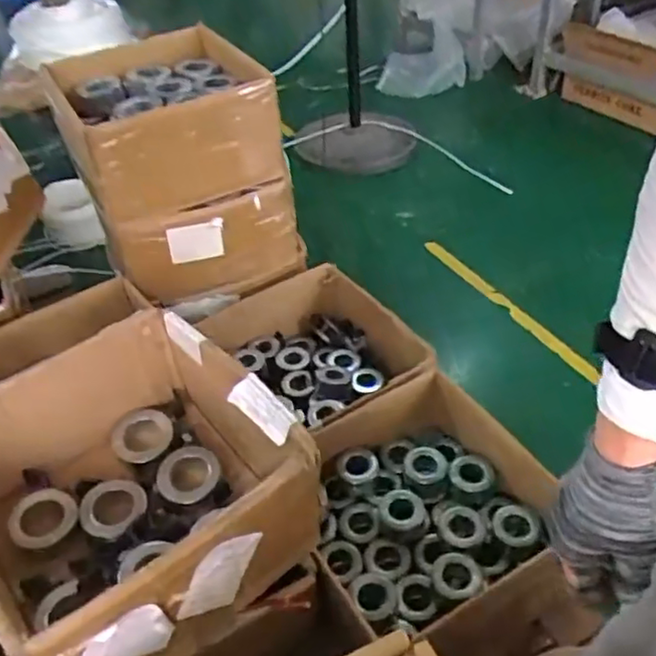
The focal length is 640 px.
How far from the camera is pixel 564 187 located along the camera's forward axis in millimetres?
2049

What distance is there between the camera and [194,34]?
104.0cm

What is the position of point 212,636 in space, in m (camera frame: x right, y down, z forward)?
(-0.118, 0.316, 0.662)

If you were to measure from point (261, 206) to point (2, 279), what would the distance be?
46.1 cm

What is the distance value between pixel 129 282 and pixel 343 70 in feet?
5.932

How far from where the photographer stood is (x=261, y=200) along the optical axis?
105.5cm

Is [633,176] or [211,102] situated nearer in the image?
[211,102]

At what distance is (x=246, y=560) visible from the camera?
0.636 metres

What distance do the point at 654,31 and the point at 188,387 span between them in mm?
2259

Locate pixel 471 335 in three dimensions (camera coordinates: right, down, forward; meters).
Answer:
(0.465, 0.025, 2.089)

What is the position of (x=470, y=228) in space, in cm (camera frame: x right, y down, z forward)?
(42.2, -29.4, 190.8)

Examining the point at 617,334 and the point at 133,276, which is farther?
the point at 133,276

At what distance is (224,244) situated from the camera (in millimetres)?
1079

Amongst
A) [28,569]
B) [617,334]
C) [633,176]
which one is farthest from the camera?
[633,176]

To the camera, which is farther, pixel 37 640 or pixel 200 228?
pixel 200 228

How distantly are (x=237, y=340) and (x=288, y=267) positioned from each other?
0.536 ft

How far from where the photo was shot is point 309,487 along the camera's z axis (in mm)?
652

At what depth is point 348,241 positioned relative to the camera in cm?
188.2

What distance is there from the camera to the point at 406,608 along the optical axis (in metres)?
0.810

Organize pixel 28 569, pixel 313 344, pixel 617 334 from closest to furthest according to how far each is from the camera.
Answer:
pixel 617 334 < pixel 28 569 < pixel 313 344

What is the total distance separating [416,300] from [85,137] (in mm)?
1323

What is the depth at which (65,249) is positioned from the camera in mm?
1690

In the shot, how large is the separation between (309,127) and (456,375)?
950mm
